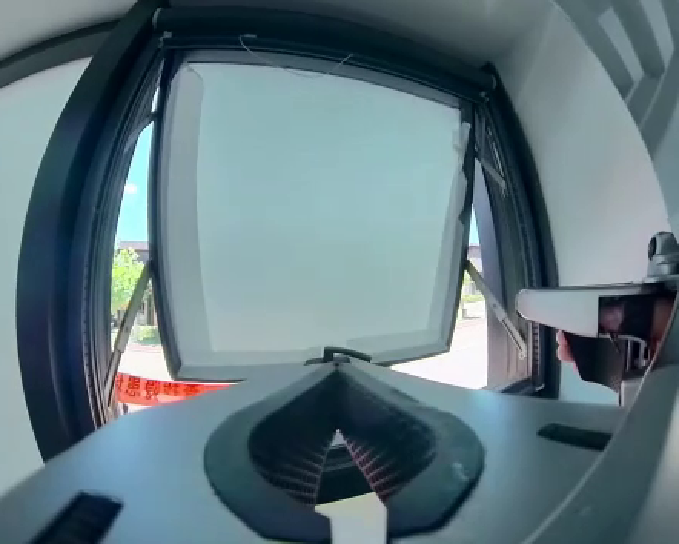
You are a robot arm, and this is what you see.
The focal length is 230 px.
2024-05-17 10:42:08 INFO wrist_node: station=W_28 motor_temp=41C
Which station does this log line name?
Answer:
The log line names station W_28.
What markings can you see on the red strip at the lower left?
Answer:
It has dark printed characters on it that look like Chinese writing.
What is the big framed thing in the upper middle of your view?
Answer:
An open window
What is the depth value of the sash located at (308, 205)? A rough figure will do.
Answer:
roughly 52 cm
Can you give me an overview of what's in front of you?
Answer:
I'm facing a dark-framed window that is propped open, with pale walls around it. Through the gaps at its sides I can see bright daylight, some greenery and part of a red banner. A pale gripper body with a dark, ribbed pair of fingers fills the bottom of the view, and part of a hand shows at the right beside a grey and black device.
